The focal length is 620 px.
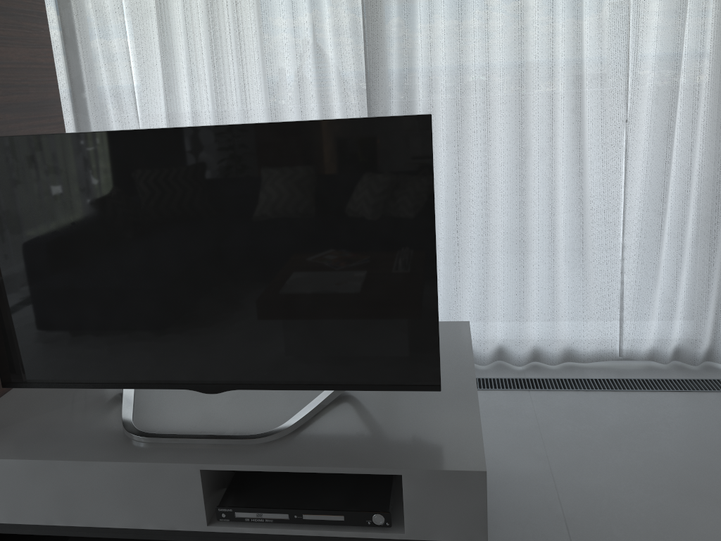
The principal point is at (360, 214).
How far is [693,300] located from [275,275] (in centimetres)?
211

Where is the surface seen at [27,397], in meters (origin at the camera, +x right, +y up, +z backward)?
(-1.00, -0.55, -1.87)

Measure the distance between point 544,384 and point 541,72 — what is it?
1380mm

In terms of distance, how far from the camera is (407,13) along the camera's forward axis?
261 cm

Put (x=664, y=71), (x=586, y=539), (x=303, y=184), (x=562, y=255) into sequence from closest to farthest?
(x=303, y=184)
(x=586, y=539)
(x=664, y=71)
(x=562, y=255)

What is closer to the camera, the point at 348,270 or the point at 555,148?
the point at 348,270

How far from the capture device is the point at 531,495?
81.1 inches

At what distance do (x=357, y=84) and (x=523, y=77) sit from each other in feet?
2.37

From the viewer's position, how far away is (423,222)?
150 cm

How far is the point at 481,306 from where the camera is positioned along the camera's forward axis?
2895 mm

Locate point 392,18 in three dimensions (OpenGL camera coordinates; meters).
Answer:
(0.14, 0.86, -2.72)

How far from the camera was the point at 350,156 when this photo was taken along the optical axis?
1.49 metres

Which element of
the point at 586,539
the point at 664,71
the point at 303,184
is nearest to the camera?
the point at 303,184

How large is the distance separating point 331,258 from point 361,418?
45 centimetres

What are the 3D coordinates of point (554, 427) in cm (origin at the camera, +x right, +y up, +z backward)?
(76, -83, -244)

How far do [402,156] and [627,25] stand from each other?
5.29 feet

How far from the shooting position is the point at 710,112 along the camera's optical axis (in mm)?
2629

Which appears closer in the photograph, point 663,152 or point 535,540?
point 535,540

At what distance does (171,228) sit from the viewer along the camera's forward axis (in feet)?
5.20

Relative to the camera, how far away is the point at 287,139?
1.50 m

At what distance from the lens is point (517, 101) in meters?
2.65

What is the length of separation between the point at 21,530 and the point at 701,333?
106 inches

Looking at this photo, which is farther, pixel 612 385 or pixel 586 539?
pixel 612 385
